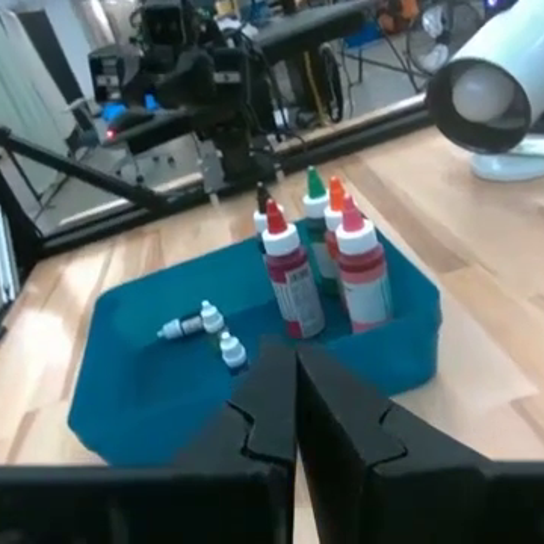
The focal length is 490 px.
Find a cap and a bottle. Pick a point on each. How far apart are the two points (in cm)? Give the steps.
Cap: at (231, 348), depth ≈ 37.5 cm
Bottle: at (289, 265), depth ≈ 37.7 cm
Gap in the image plane ≈ 7.7 cm
Depth gap = 37.7 - 37.5 = 0.2 cm
Total distance = √(gap in the image plane² + depth gap²) = √(7.7² + 0.2²) = 7.7 cm
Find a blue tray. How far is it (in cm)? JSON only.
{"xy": [154, 386], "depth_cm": 43.0}
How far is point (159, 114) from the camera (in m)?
1.202
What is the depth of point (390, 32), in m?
4.185
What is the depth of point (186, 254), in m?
0.642
